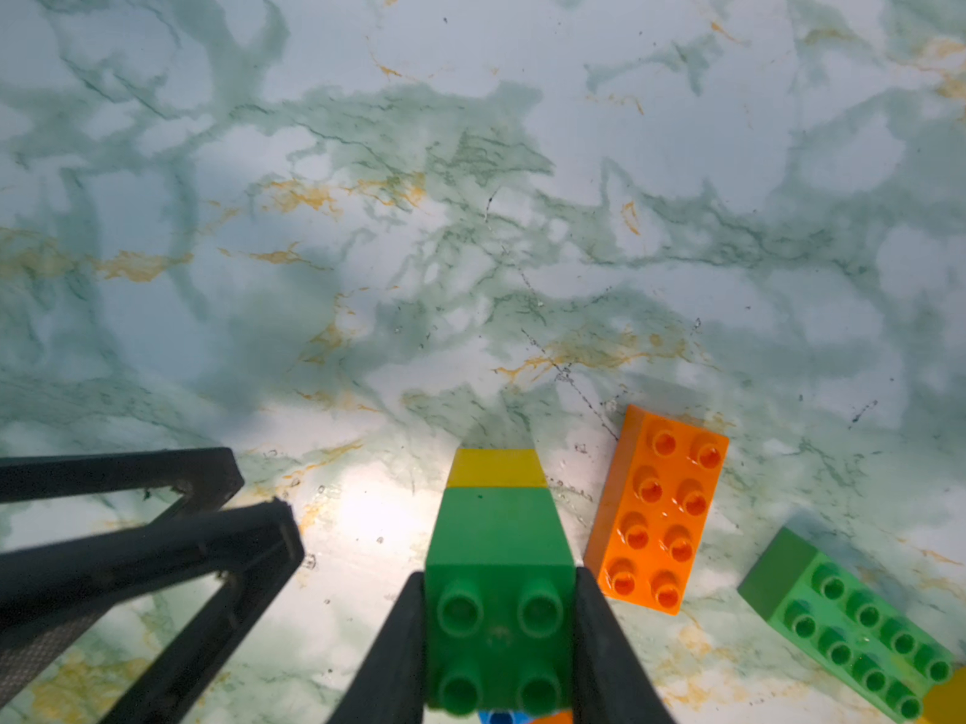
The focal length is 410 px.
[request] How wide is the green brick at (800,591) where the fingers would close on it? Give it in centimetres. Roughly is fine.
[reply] Somewhere near 3 cm.
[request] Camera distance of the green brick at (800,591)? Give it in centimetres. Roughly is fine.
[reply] Around 15 cm.
